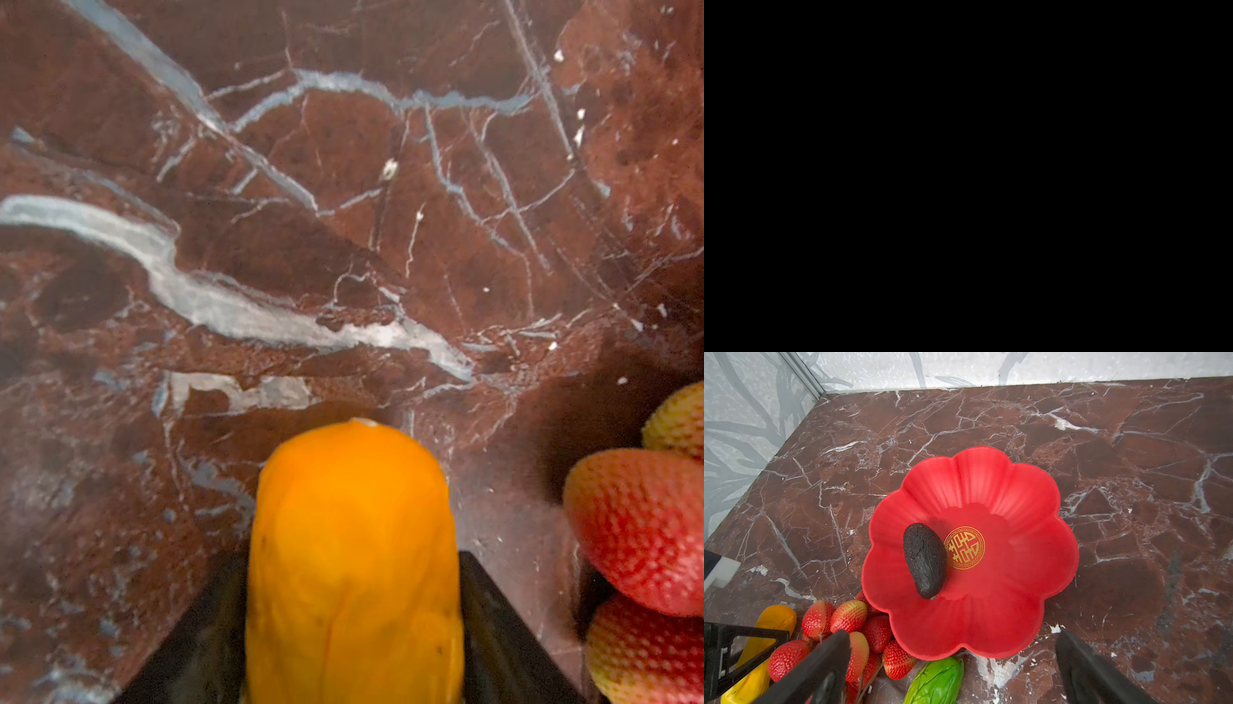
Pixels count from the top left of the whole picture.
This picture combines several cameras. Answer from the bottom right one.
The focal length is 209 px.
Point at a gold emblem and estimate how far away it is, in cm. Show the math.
Pixel: (965, 547)
Edges: (960, 527), (971, 567)
Size in the image = √((971 - 960)² + (567 - 527)²) = 41 px
Physical size ≈ 5.7 cm
Depth = focal length · physical size / size in the image = 209 · 5.7 / 41 = 29.1 cm
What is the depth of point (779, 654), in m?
0.21
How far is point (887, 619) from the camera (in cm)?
25.8
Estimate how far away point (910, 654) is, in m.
0.20
